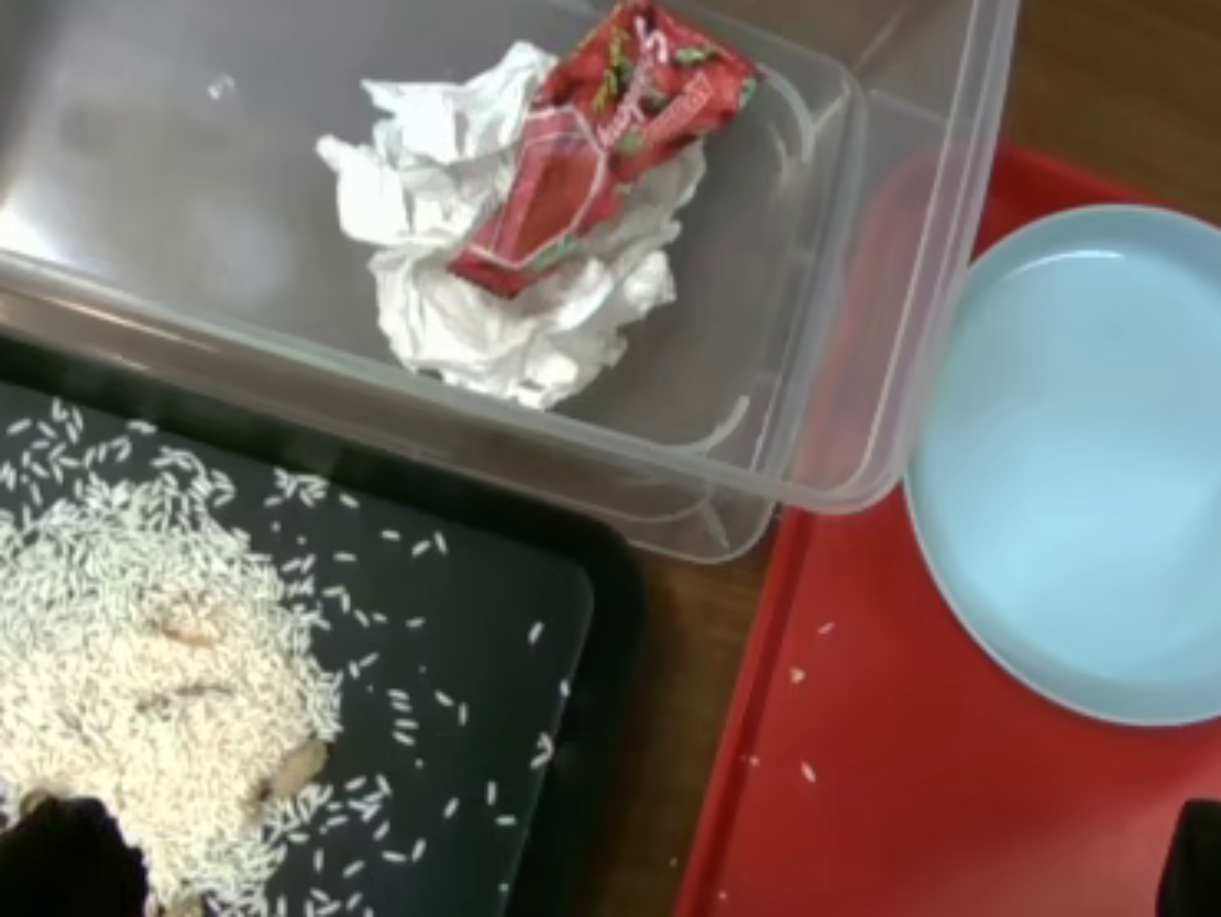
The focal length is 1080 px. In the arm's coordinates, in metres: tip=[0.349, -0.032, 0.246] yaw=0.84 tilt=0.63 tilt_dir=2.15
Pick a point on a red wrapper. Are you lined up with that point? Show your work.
Red wrapper: pixel (645, 90)
Spot straight below the gripper: (496, 698)
Offset right in the image ≈ 0.041 m
Offset up in the image ≈ 0.197 m
Image right, in the arm's axes = (cos(yaw), sin(yaw)) = (cos(0.84), sin(0.84)) = (0.667, 0.745)
Image up, in the arm's axes = (-sin(yaw), cos(yaw)) = (-0.745, 0.667)
Move = offset right · image right + offset up · image up = 0.041 · (0.667, 0.745) + 0.197 · (-0.745, 0.667) = (-0.119, 0.162) m
Target = tip + move = (0.349, -0.032) + (-0.119, 0.162) = (0.230, 0.130) m
Distance to move = √((-0.119)² + 0.162²) = 0.201 m
Lined up (within 0.02 m)? 0.201 ≥ 0.02, so no
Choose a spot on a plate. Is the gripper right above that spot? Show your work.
Plate: pixel (1136, 476)
Spot straight below the gripper: (496, 698)
Offset right in the image ≈ 0.231 m
Offset up in the image ≈ 0.081 m
Image right, in the arm's axes = (cos(yaw), sin(yaw)) = (cos(0.84), sin(0.84)) = (0.667, 0.745)
Image up, in the arm's axes = (-sin(yaw), cos(yaw)) = (-0.745, 0.667)
Move = offset right · image right + offset up · image up = 0.231 · (0.667, 0.745) + 0.081 · (-0.745, 0.667) = (0.094, 0.226) m
Target = tip + move = (0.349, -0.032) + (0.094, 0.226) = (0.443, 0.194) m
Distance to move = √(0.094² + 0.226²) = 0.245 m
Lined up (within 0.02 m)? 0.245 ≥ 0.02, so no
